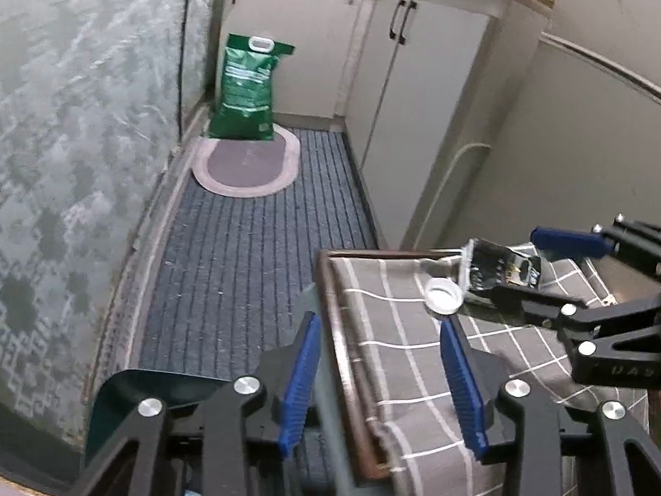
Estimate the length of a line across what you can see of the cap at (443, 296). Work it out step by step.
Real span ≈ 3.4 cm
Opposite edges: (423, 296), (464, 296)
Apparent span = 464 - 423 = 41 px
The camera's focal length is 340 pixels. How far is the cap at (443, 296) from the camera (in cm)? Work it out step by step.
Depth = focal length · real span / apparent span = 340 · 3.4 / 41 = 28.2 cm
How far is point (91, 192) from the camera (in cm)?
38.1
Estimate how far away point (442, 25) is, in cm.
62.3
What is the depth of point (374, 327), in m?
0.22
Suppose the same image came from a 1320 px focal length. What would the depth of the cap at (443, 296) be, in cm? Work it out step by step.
Depth = focal length · real span / apparent span = 1320 · 3.4 / 41 = 109.5 cm
